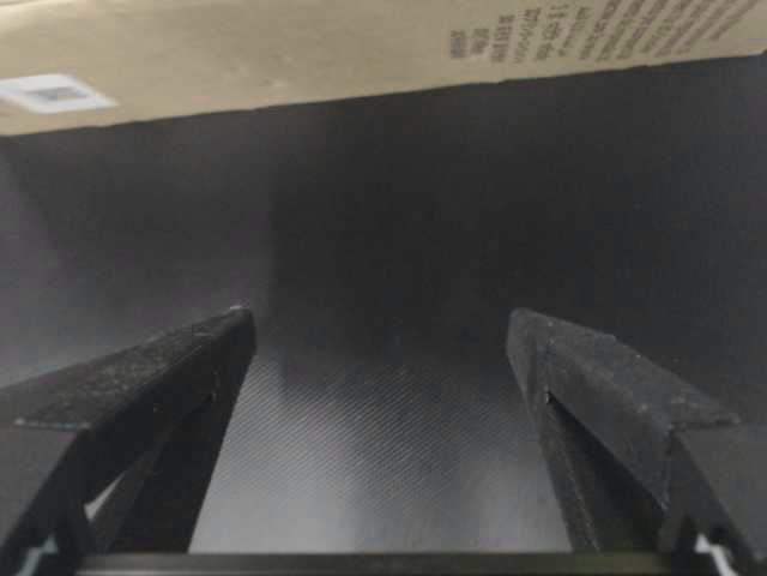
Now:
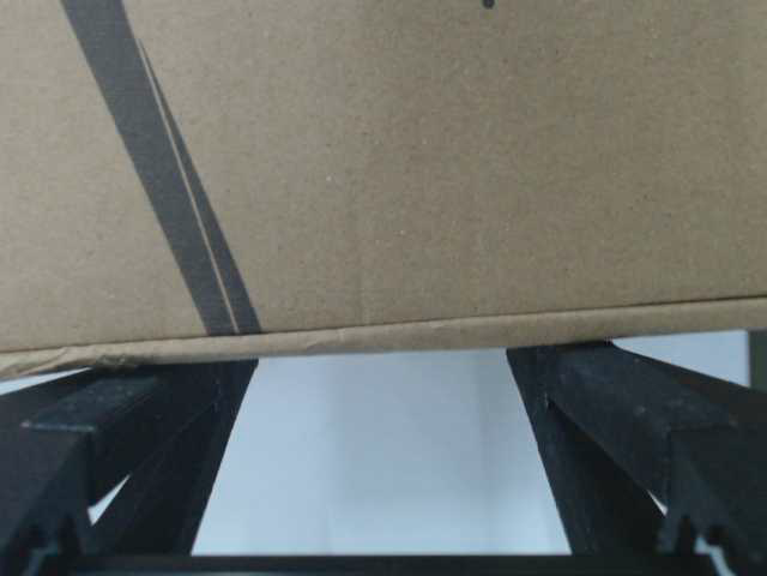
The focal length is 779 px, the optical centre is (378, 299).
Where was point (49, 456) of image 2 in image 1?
on the gripper
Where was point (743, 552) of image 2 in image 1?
on the gripper
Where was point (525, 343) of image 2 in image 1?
moved
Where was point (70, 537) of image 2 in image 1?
on the gripper
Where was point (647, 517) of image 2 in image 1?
on the gripper
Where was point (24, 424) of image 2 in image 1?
on the gripper
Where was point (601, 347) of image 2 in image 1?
on the gripper
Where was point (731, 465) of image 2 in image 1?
on the gripper
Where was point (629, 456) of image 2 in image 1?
on the gripper
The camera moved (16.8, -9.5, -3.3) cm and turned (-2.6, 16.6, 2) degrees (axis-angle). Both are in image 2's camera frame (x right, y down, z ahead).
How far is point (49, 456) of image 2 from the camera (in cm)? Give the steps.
Same point in image 1: it moves with the camera, so can't triangulate
Depth by eye ≈ 8.2 cm
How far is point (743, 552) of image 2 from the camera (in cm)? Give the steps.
Same point in image 1: it moves with the camera, so can't triangulate
Depth by eye ≈ 7.6 cm
